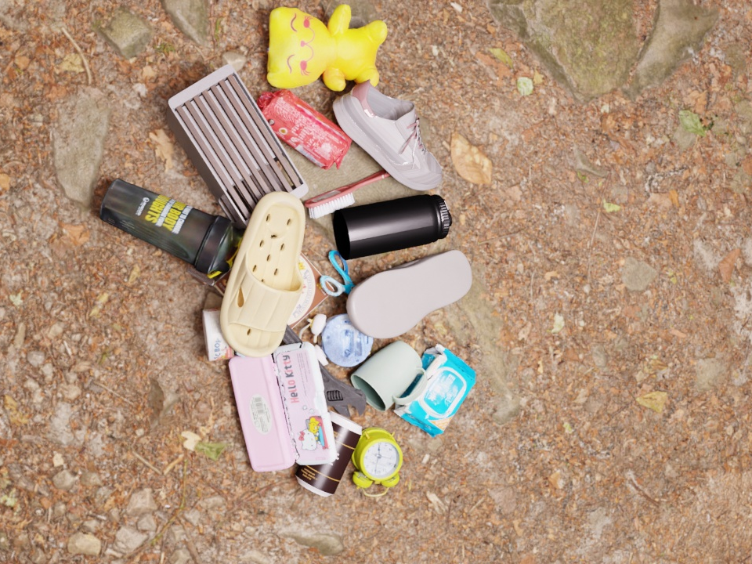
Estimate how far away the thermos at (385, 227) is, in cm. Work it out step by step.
Opposite edges: (334, 236), (451, 215)
Real span across the line of sight ≈ 20.0 cm
Span in pixels = √((451 - 334)² + (236 - 215)²) = 119 px
Focal length ≈ 720 px
Distance = focal length × real span / span in pixels = 720 × 20.0 / 119 = 121.0 cm
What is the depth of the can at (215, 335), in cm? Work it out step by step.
Opposite edges: (212, 309), (221, 360)
Real span across the line of sight ≈ 8.3 cm
Span in pixels = √((221 - 212)² + (360 - 309)²) = 52 px
Distance = focal length × real span / span in pixels = 720 × 8.3 / 52 = 114.9 cm
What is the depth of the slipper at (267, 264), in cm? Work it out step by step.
Opposite edges: (296, 196), (240, 353)
Real span across the line of sight ≈ 25.1 cm
Span in pixels = √((296 - 240)² + (353 - 196)²) = 167 px
Distance = focal length × real span / span in pixels = 720 × 25.1 / 167 = 108.2 cm
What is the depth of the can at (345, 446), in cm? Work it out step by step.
Opposite edges: (347, 418), (310, 491)
Real span across the line of sight ≈ 13.6 cm
Span in pixels = √((347 - 310)² + (491 - 418)²) = 82 px
Distance = focal length × real span / span in pixels = 720 × 13.6 / 82 = 119.4 cm
